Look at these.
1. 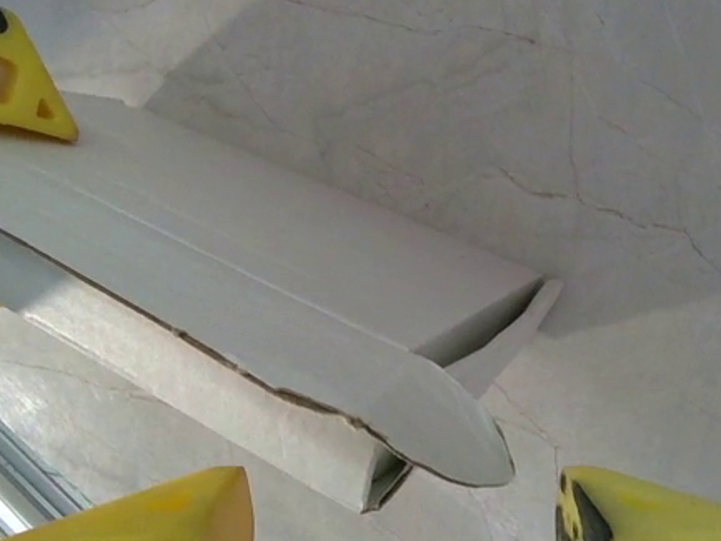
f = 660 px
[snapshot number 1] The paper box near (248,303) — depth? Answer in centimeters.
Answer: 12.3 cm
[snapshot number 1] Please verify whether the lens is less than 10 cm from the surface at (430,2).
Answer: No
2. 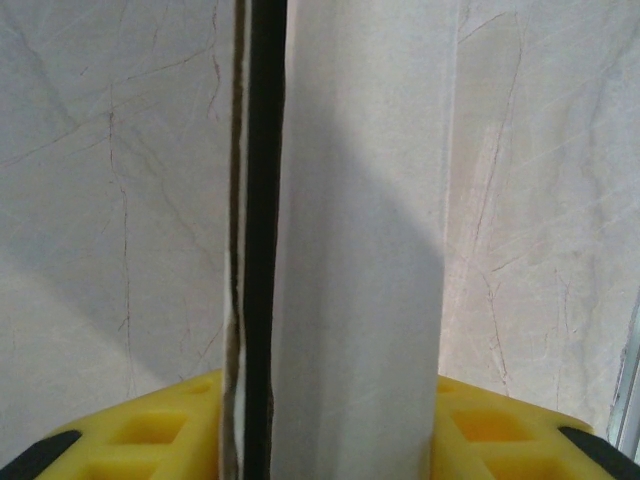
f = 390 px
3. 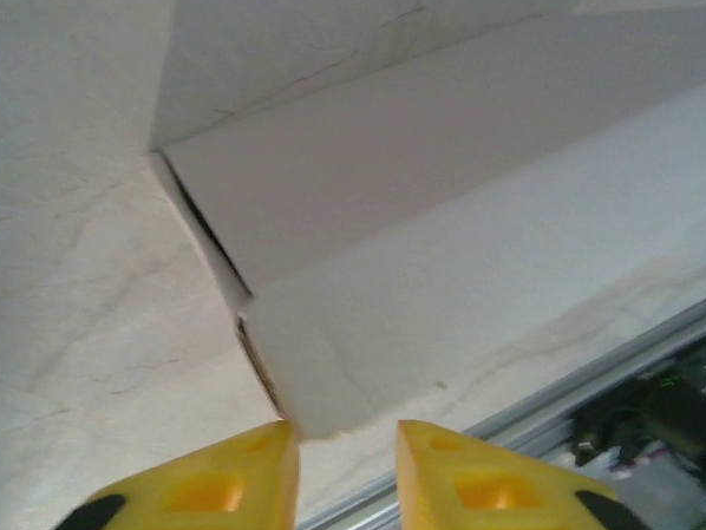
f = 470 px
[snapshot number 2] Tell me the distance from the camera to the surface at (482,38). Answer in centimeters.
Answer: 19.2 cm
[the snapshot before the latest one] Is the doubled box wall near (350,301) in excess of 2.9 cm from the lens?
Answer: Yes
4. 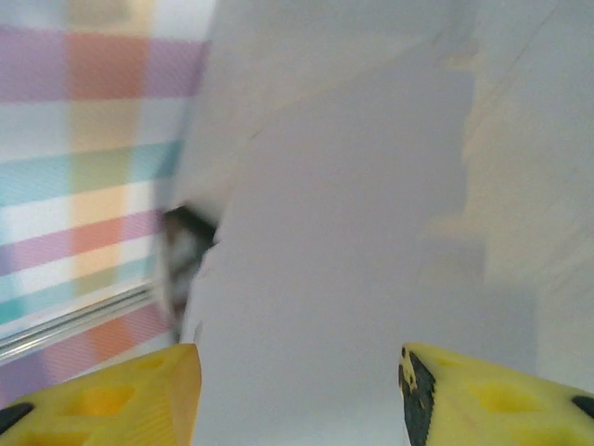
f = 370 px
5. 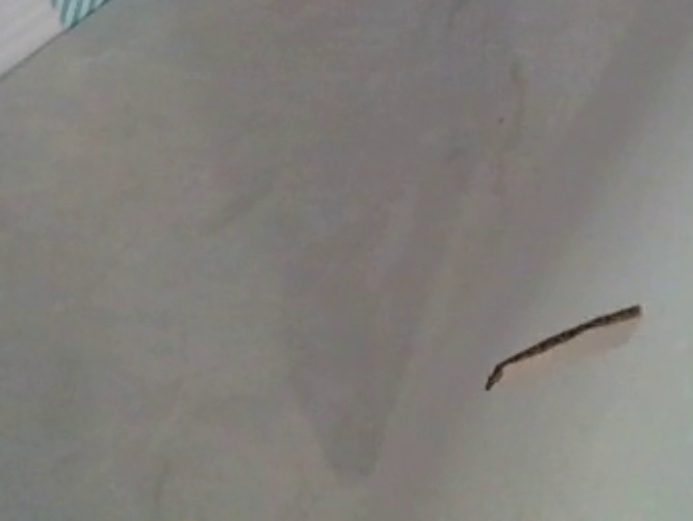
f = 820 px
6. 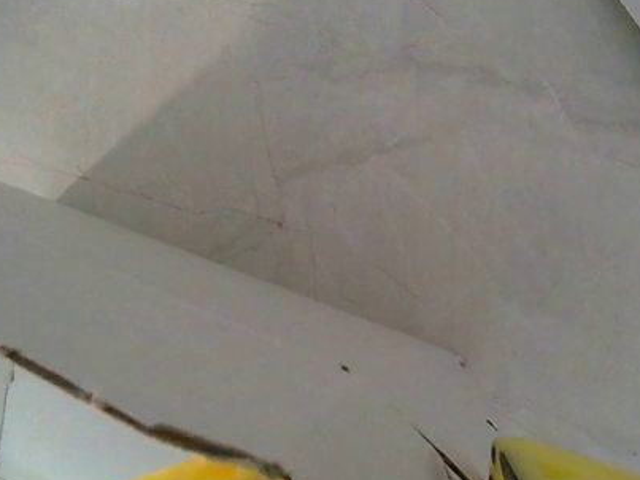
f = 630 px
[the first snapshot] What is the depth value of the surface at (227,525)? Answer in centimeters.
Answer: 8.4 cm
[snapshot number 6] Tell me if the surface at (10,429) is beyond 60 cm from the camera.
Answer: No
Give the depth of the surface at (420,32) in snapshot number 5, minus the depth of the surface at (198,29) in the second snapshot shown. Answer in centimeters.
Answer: 29.2 cm
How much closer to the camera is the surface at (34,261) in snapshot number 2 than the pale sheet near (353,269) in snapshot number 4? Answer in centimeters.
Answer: 21.5 cm
